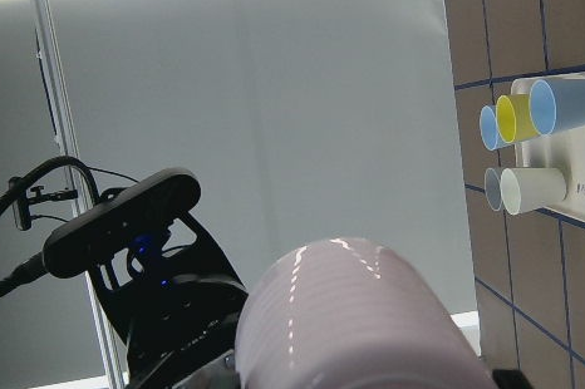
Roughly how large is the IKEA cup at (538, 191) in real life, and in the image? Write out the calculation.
Real size ≈ 9.8 cm
Opposite edges: (501, 191), (565, 191)
Size in pixels = 565 − 501 = 64 px
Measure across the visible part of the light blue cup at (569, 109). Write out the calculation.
Real size ≈ 6.5 cm
Opposite edges: (565, 80), (572, 128)
Size in pixels = √((572 − 565)² + (128 − 80)²) = 49 px
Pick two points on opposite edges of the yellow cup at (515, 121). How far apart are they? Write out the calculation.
Real size ≈ 7.4 cm
Opposite edges: (509, 95), (521, 141)
Size in pixels = √((521 − 509)² + (141 − 95)²) = 48 px
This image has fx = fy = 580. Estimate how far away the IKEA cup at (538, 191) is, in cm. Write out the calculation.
Distance = focal length × real size / size in pixels = 580 × 9.8 / 64 = 88.8 cm
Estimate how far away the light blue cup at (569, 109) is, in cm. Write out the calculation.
Distance = focal length × real size / size in pixels = 580 × 6.5 / 49 = 76.9 cm
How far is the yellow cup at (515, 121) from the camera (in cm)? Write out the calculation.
Distance = focal length × real size / size in pixels = 580 × 7.4 / 48 = 89.4 cm
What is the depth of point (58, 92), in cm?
131.5
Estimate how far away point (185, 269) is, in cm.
30.8
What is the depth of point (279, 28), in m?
2.113
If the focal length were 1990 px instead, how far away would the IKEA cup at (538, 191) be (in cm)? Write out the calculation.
Distance = focal length × real size / size in pixels = 1990 × 9.8 / 64 = 304.7 cm
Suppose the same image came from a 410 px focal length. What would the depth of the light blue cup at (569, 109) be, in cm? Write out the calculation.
Distance = focal length × real size / size in pixels = 410 × 6.5 / 49 = 54.4 cm
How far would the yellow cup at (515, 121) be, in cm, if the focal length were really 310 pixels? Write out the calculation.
Distance = focal length × real size / size in pixels = 310 × 7.4 / 48 = 47.8 cm
